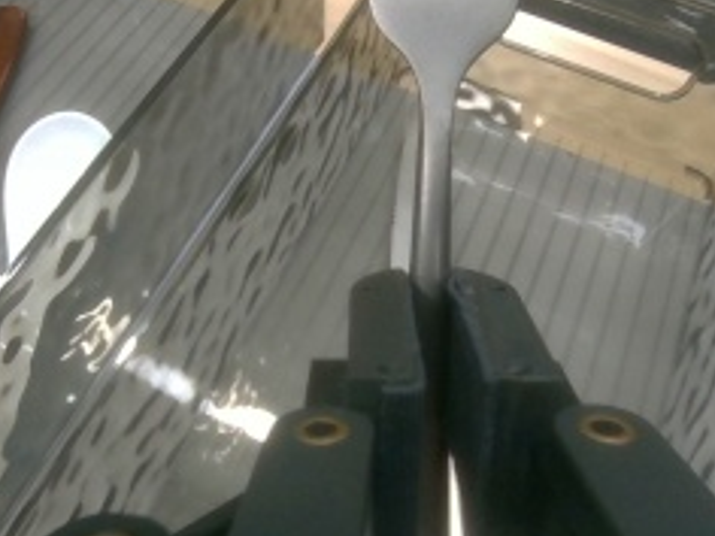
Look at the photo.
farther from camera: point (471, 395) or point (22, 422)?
point (22, 422)
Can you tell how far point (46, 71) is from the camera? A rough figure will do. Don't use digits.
twenty-nine centimetres
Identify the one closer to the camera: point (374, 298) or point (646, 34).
point (374, 298)
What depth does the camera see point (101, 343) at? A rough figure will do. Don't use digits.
twenty-two centimetres
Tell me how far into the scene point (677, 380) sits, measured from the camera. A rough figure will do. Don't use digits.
twenty-three centimetres
